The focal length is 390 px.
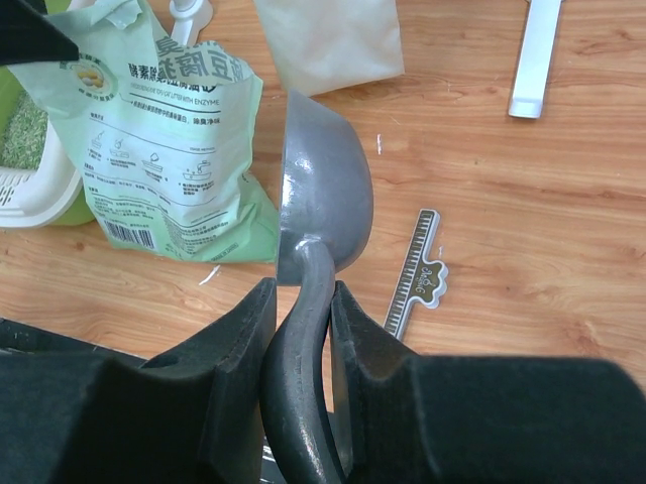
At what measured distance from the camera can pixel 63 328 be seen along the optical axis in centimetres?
49.9

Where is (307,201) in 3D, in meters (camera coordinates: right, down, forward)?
(-0.005, -0.014, 0.147)

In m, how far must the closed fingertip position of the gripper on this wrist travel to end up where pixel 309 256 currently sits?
0.015

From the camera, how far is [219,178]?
0.343 metres

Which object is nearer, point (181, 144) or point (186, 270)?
point (181, 144)

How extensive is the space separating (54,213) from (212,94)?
0.285 metres

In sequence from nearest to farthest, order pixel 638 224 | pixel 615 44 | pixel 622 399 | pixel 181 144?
pixel 622 399
pixel 181 144
pixel 638 224
pixel 615 44

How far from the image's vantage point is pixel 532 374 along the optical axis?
0.033 m

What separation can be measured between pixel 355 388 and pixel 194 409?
2.3cm

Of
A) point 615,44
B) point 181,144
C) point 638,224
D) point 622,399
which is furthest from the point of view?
point 615,44

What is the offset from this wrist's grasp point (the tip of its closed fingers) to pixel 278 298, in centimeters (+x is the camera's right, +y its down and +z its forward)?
(-3.9, 4.6, 28.2)

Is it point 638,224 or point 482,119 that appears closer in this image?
point 638,224

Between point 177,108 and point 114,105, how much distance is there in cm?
10.3

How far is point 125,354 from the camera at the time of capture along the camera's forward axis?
46.4 centimetres

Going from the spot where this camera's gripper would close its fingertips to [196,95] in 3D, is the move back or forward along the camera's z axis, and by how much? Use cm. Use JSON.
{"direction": "forward", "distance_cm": 14.2}

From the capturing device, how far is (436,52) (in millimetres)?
464

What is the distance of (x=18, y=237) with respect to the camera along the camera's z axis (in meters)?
0.563

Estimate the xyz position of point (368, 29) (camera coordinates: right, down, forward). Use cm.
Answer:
(4.5, -19.4, 36.1)

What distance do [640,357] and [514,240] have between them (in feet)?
0.461

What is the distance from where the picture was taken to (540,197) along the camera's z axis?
0.390m

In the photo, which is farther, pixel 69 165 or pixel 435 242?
pixel 69 165

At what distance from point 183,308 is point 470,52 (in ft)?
1.474

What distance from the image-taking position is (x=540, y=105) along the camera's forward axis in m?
0.390

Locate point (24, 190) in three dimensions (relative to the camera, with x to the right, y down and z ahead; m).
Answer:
(-0.341, -0.057, 0.448)

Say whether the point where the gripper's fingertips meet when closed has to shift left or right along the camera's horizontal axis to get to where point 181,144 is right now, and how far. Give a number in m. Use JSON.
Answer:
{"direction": "left", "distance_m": 0.105}

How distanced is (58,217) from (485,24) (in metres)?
0.547

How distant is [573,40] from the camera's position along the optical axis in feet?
1.391
